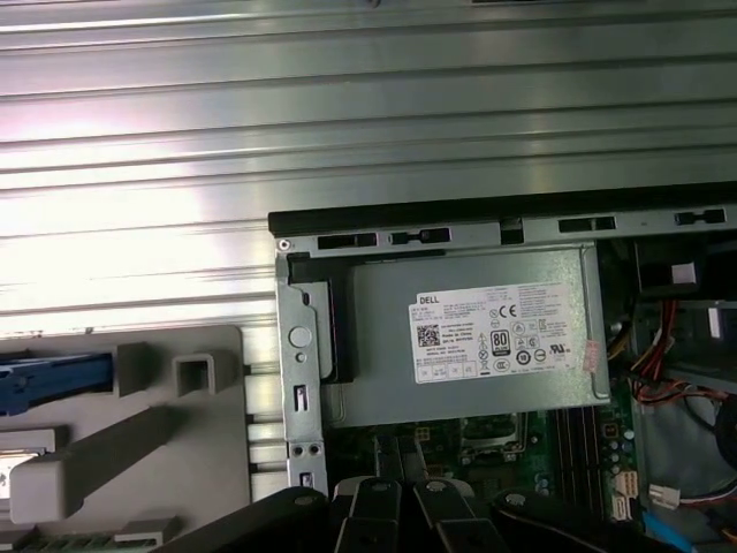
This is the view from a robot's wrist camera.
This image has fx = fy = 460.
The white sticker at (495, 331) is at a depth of 217 millimeters.
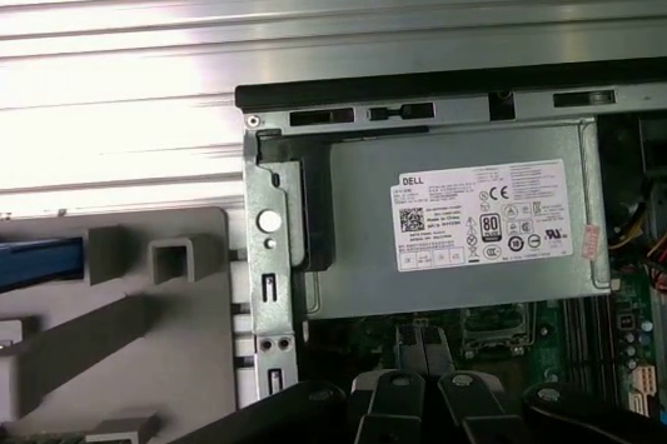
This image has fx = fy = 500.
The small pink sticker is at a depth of 217 millimeters.
